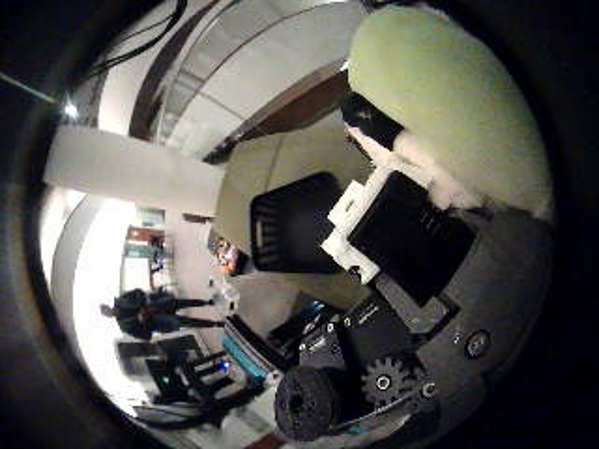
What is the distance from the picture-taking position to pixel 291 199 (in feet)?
1.991

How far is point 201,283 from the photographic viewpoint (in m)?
2.430

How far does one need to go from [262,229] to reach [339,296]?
16.13 inches

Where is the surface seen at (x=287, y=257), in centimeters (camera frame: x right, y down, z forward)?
(-4.6, 16.1, 60.7)

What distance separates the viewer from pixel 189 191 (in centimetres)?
109.4

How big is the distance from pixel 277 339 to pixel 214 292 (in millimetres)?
1731

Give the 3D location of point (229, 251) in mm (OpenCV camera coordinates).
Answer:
(-688, 311, 1315)

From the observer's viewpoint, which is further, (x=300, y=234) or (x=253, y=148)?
(x=253, y=148)

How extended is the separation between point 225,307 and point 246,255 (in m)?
0.732

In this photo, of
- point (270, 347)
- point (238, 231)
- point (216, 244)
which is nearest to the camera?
point (270, 347)

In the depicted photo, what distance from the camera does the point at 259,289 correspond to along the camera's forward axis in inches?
51.41

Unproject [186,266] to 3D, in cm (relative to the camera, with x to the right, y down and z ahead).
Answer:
(-295.2, 121.8, 300.6)

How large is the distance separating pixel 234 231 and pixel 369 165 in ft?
2.742

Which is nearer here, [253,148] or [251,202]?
[251,202]

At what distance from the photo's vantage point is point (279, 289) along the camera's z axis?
116.6cm

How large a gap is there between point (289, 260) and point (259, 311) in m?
1.088

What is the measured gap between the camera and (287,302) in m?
1.109

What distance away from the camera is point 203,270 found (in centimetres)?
239.9

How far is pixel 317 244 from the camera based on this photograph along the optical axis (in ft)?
1.754

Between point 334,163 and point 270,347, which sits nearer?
point 270,347

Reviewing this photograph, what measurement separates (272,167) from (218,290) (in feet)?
5.412

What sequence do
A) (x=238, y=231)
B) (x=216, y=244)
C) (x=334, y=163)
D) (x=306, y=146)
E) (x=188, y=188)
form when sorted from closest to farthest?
(x=334, y=163) < (x=306, y=146) < (x=238, y=231) < (x=188, y=188) < (x=216, y=244)

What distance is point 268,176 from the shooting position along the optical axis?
750 millimetres
